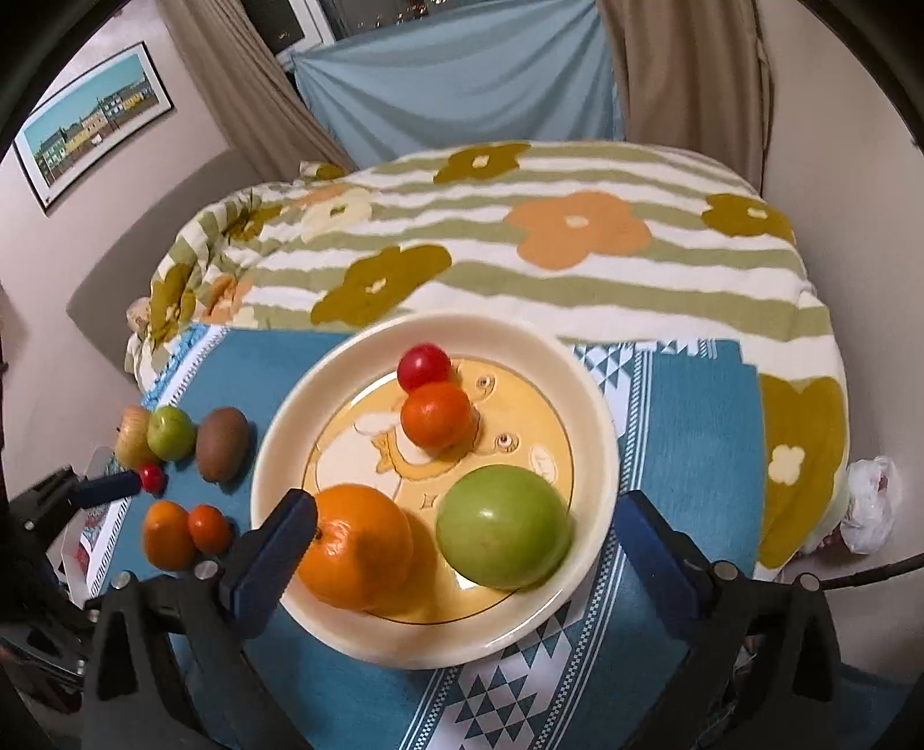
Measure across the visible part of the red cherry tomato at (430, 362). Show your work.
True span ≈ 3.2 cm
Edge pixels: (397, 374), (448, 357)
Apparent span = √((448 - 397)² + (374 - 357)²) = 54 px
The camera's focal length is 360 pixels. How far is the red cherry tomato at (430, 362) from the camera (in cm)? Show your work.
Depth = focal length × true span / apparent span = 360 × 3.2 / 54 = 21.3 cm
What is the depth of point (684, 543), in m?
0.073
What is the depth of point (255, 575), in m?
0.065
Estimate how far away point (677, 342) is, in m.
0.208
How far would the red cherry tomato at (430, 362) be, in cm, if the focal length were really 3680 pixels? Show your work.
Depth = focal length × true span / apparent span = 3680 × 3.2 / 54 = 218.1 cm
